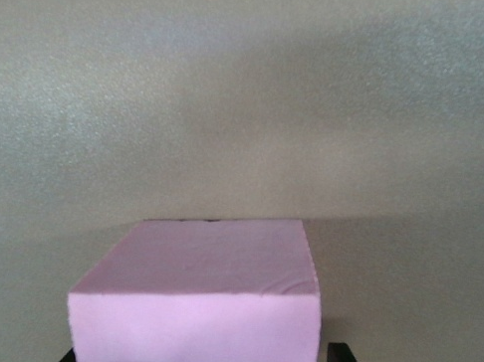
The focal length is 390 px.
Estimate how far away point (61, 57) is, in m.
0.133
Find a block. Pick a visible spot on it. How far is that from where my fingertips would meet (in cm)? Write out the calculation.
Where the fingertips would meet: pixel (213, 361), depth ~ 16.4 cm
Block: pixel (196, 318), depth ~ 9.4 cm
Ahead = object depth - fingertip depth = 9.4 - 16.4 = -7.0 cm
Right of the fingertips ~ 0.0 cm
Down from the fingertips ~ -3.7 cm
Distance = sqrt(ahead**2 + right**2 + down**2) = sqrt((-7.0)**2 + 0.0**2 + (-3.7)**2) = 7.9 cm
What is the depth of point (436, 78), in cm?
12.7
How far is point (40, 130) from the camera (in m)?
0.141
